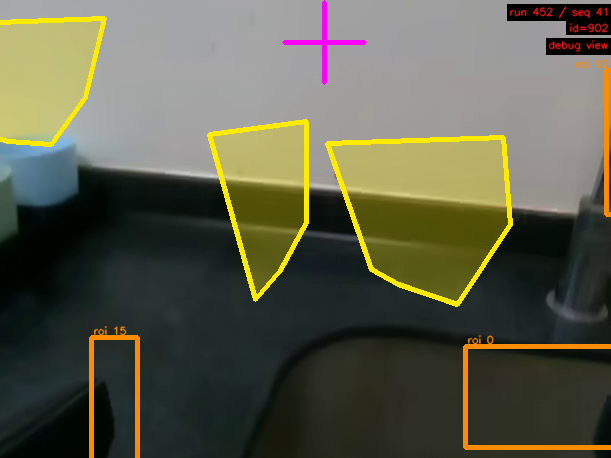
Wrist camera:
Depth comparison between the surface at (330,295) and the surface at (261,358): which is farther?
the surface at (330,295)

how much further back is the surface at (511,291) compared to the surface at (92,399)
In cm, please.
32.1 cm

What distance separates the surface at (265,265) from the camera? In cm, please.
45.8 cm

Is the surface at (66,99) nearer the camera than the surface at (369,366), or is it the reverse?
the surface at (369,366)

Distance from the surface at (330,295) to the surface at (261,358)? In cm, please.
9.4 cm

